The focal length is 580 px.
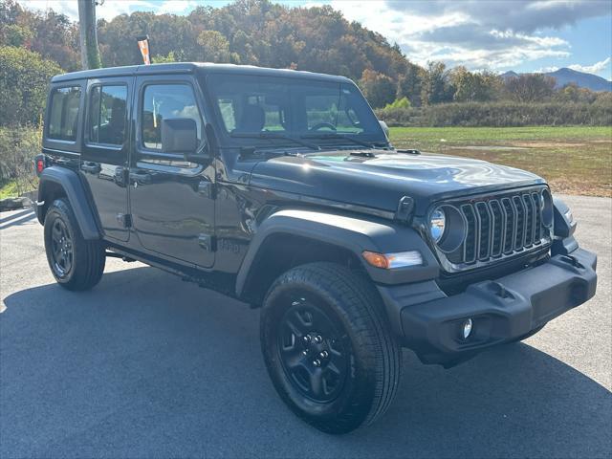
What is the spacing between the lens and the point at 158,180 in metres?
4.09

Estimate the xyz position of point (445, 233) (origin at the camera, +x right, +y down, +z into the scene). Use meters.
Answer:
(0.71, 0.02, 2.95)

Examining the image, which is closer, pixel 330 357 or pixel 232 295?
pixel 330 357

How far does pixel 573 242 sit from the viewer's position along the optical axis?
371 centimetres

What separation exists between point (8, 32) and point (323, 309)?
6567 cm

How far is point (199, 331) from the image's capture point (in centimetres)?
453

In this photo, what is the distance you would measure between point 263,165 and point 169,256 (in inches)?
46.3

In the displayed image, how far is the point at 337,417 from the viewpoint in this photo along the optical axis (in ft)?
9.76

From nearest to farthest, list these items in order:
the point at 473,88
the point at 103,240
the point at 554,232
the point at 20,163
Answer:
the point at 554,232, the point at 103,240, the point at 20,163, the point at 473,88

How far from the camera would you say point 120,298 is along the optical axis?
5320 mm

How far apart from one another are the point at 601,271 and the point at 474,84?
63897 mm

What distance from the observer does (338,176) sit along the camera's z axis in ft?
10.3

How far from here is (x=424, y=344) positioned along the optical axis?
2629 millimetres

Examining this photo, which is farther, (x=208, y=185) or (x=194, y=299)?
(x=194, y=299)

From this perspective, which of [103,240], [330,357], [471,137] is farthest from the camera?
[471,137]

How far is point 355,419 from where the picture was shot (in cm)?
293

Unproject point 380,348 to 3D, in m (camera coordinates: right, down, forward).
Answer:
(0.35, 0.57, 2.78)

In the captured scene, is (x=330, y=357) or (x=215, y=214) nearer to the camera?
(x=330, y=357)

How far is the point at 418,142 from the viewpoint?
27766 millimetres

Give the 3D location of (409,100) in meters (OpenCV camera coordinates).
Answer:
(12.91, -16.01, 72.12)

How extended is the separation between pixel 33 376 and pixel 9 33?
62814 millimetres

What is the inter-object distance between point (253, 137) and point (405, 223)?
1.44 meters

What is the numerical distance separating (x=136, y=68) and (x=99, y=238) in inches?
59.0
